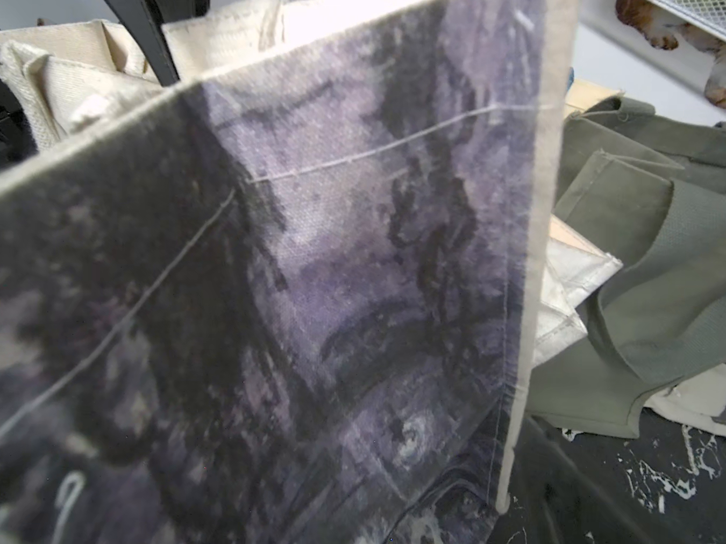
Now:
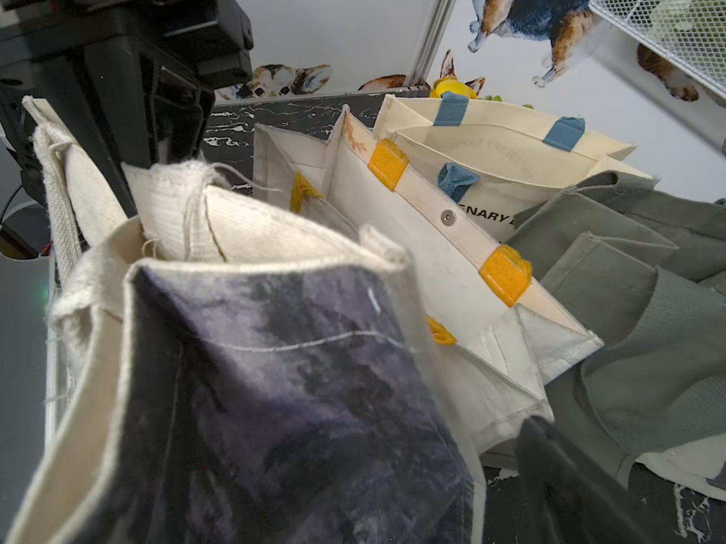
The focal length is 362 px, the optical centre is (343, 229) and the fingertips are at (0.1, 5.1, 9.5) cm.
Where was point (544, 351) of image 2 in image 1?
[562, 280]
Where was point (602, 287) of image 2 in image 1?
[615, 210]
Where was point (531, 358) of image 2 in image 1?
[554, 280]
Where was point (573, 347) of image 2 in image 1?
[590, 273]
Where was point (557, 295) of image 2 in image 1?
[571, 223]
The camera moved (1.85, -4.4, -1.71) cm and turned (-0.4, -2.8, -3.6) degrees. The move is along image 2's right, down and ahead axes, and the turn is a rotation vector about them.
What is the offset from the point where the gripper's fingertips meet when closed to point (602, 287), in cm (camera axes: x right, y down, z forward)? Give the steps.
In image 1: (615, 210)
Lens distortion: small, but non-square pixels can throw off triangulation
Estimated depth ≈ 27.7 cm
Right of the camera ≈ 19.9 cm
Down from the camera ≈ 4.1 cm
From the fingertips = (right, down, depth) − fingertips = (19.9, 4.1, 27.7) − (0.1, 5.1, 9.5) = (19.8, -1.0, 18.2) cm
Is that point where the fingertips would close? no
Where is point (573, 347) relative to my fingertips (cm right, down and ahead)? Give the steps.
In image 1: (590, 273)
Lens distortion: small, but non-square pixels can throw off triangulation
Estimated depth ≈ 27.5 cm
Right of the camera ≈ 17.5 cm
Down from the camera ≈ 8.4 cm
From the fingertips = (right, down, depth) − fingertips = (17.5, 8.4, 27.5) − (0.1, 5.1, 9.5) = (17.4, 3.3, 18.0) cm
Is that point where the fingertips would close? no
